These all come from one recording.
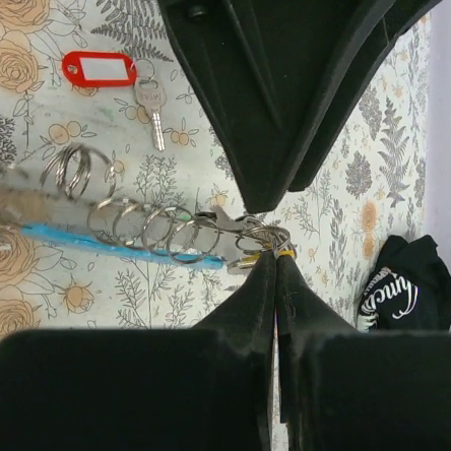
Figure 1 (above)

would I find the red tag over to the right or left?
left

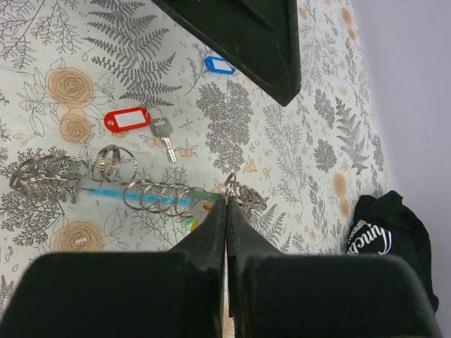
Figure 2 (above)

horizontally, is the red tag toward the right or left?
left

